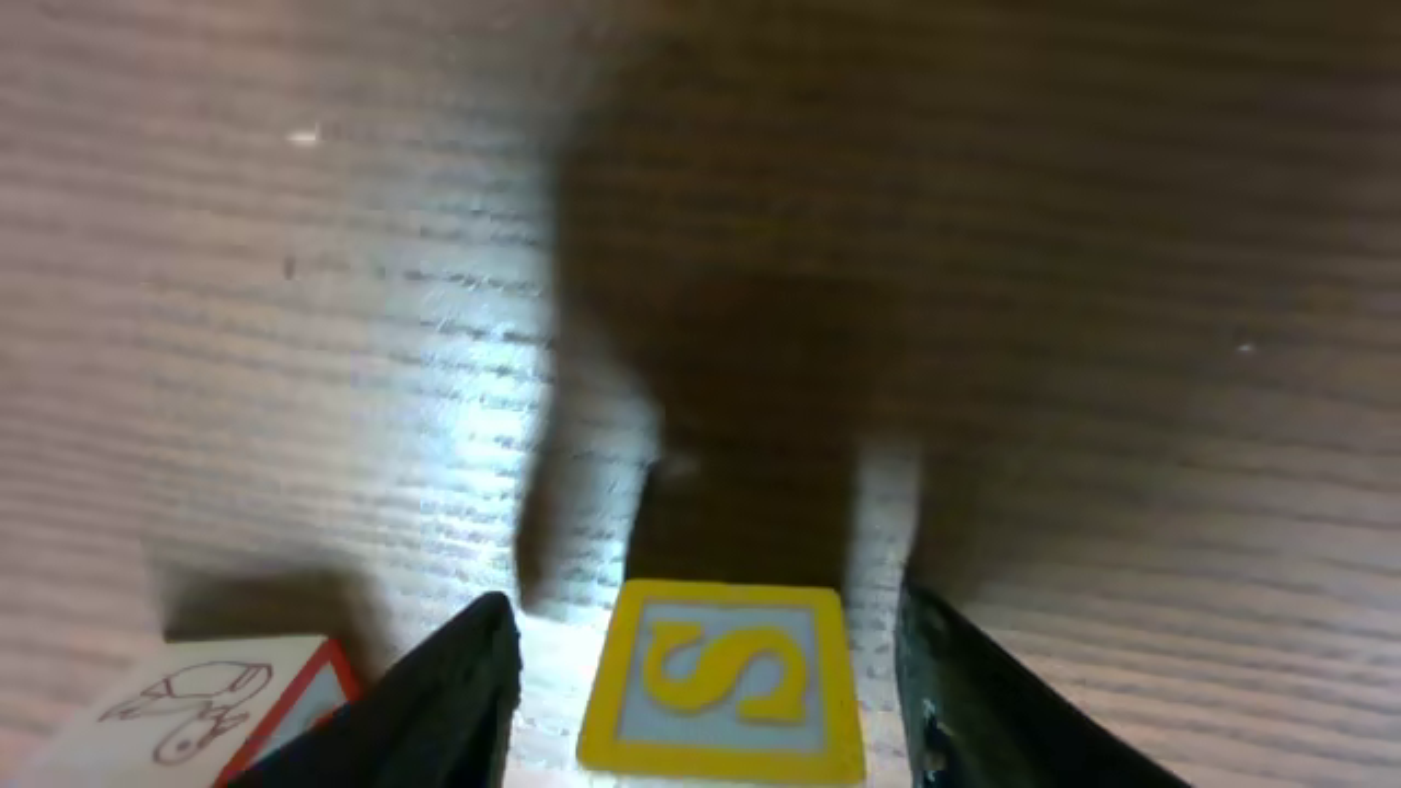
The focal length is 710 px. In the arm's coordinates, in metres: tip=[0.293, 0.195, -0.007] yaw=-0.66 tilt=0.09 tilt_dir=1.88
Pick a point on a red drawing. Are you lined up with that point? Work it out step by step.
Red drawing: pixel (202, 690)
Going straight down, the gripper lands at: (692, 651)
Error right in the picture ≈ -0.069 m
Error up in the picture ≈ -0.008 m
Picture right, in the arm's axes = (cos(yaw), sin(yaw)) = (cos(-0.66), sin(-0.66)) = (0.790, -0.613)
Picture up, in the arm's axes = (-sin(yaw), cos(yaw)) = (0.613, 0.790)
Move = error right × picture right + error up × picture up = -0.069 × (0.790, -0.613) + (-0.008) × (0.613, 0.790) = (-0.059, 0.036) m
Goal = tip + move = (0.293, 0.195) + (-0.059, 0.036) = (0.234, 0.231) m
Distance to move = √((-0.059)² + 0.036²) = 0.069 m
Lined up (within 0.02 m)? 0.069 ≥ 0.02, so no
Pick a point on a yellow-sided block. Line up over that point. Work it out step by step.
Yellow-sided block: pixel (723, 701)
Going straight down, the gripper lands at: (692, 651)
Error right in the picture ≈ 0.004 m
Error up in the picture ≈ 0.007 m (measured in the arm's xy plane; from this camera angle, the point appears below the landing spot)
Picture right, in the arm's axes = (cos(yaw), sin(yaw)) = (cos(-0.66), sin(-0.66)) = (0.790, -0.613)
Picture up, in the arm's axes = (-sin(yaw), cos(yaw)) = (0.613, 0.790)
Move = error right × picture right + error up × picture up = 0.004 × (0.790, -0.613) + 0.007 × (0.613, 0.790) = (0.007, 0.003) m
Goal = tip + move = (0.293, 0.195) + (0.007, 0.003) = (0.300, 0.198) m
Distance to move = √(0.007² + 0.003²) = 0.008 m
Already lined up (within 0.02 m)? 0.008 < 0.02, so yes
